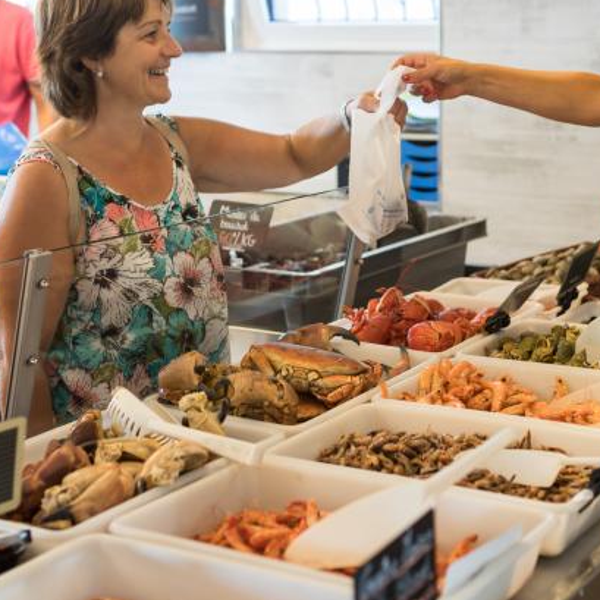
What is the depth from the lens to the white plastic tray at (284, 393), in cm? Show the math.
Opposite edges: (159, 403), (411, 363)
True span parallel to the image plane ~ 40.6 cm
Span in pixels = sqrt((411 - 159)**2 + (403 - 363)**2) = 255 px
Focal length ~ 1260 px
Depth = focal length * true span / span in pixels = 1260 * 40.6 / 255 = 200.6 cm
